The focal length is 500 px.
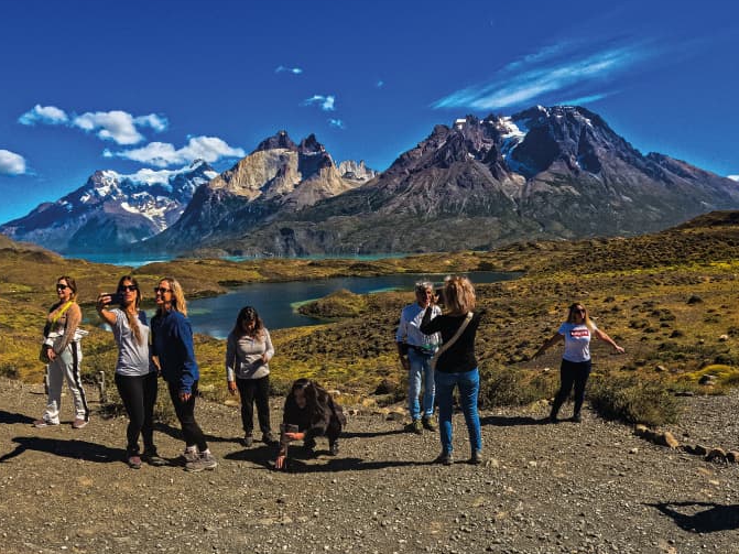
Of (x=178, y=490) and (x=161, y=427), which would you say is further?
(x=161, y=427)

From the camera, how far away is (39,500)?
6.59 m

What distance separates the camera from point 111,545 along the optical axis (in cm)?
566

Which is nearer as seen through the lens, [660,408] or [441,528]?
[441,528]

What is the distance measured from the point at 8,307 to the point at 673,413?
227 ft

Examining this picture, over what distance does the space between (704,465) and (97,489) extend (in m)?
8.90

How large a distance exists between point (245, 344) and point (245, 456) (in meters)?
1.95

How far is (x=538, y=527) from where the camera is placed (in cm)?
590

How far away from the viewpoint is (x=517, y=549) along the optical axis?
548 centimetres

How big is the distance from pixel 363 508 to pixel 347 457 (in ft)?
6.51

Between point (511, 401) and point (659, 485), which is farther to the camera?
point (511, 401)

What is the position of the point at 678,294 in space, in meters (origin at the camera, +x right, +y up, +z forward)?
(23.38, -1.37, 36.65)

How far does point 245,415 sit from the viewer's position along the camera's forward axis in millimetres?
8965

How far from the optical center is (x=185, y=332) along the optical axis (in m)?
7.51

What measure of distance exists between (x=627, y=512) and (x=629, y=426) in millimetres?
3802

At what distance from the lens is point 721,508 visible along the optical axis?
6108mm

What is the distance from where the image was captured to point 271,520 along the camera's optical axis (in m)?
6.30

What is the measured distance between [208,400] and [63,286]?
5.19 m

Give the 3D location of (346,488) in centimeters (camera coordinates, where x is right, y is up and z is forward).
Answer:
(-32, -305, 725)

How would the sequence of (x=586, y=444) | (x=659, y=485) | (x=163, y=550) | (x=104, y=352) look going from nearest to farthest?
(x=163, y=550)
(x=659, y=485)
(x=586, y=444)
(x=104, y=352)

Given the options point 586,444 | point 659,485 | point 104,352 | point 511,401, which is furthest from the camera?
point 104,352

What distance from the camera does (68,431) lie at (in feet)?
31.8

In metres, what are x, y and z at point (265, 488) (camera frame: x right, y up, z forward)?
(-1.46, -3.02, 7.25)
